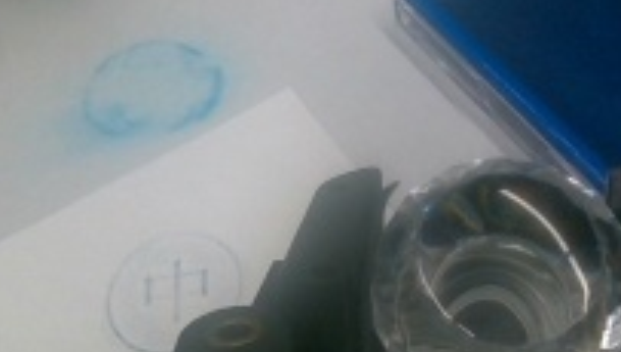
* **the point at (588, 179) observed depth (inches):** 7
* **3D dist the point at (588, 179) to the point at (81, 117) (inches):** 7
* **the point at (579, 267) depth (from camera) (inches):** 3
